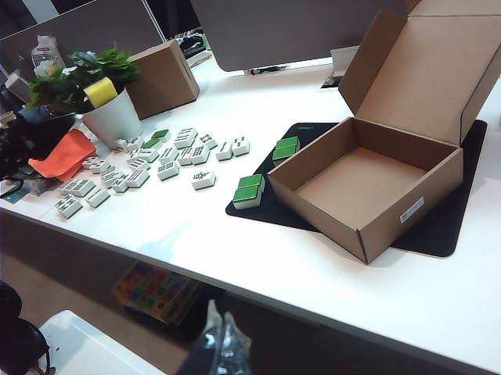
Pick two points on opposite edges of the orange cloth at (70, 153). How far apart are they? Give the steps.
Actual span ~ 15.7 cm
Endpoints: (41, 175), (89, 140)
Span in pixels = sqrt((89 - 41)**2 + (175 - 140)**2) = 59 px
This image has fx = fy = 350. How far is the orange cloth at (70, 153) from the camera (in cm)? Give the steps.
Distance from the camera = focal length * actual span / span in pixels = 350 * 15.7 / 59 = 93.1 cm
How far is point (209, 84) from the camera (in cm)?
120.9
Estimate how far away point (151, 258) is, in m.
0.613
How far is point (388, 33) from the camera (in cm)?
57.0
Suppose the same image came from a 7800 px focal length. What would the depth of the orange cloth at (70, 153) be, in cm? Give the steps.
Distance from the camera = focal length * actual span / span in pixels = 7800 * 15.7 / 59 = 2075.6 cm
